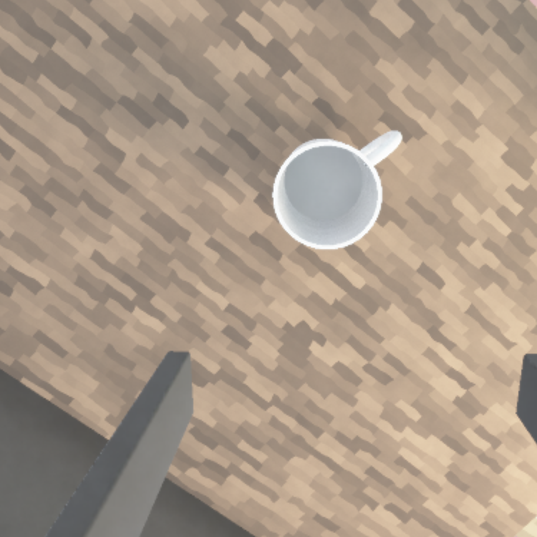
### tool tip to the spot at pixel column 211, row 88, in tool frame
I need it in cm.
left 10.9 cm, up 9.3 cm and forward 33.1 cm

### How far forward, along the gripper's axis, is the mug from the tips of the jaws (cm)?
32.8 cm

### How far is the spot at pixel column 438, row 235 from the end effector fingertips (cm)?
35.7 cm

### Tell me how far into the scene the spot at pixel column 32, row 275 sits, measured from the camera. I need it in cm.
43.3 cm

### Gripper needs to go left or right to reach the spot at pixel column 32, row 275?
left

